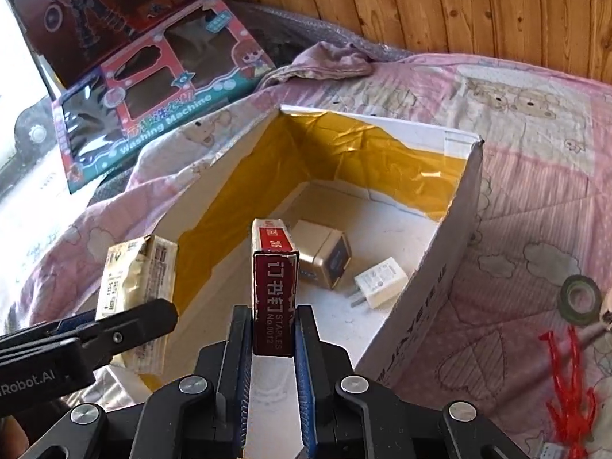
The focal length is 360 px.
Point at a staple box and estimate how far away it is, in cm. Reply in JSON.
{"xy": [273, 303], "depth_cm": 11.3}
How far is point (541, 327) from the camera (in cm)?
23.3
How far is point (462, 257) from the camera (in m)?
0.31
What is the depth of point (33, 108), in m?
3.42
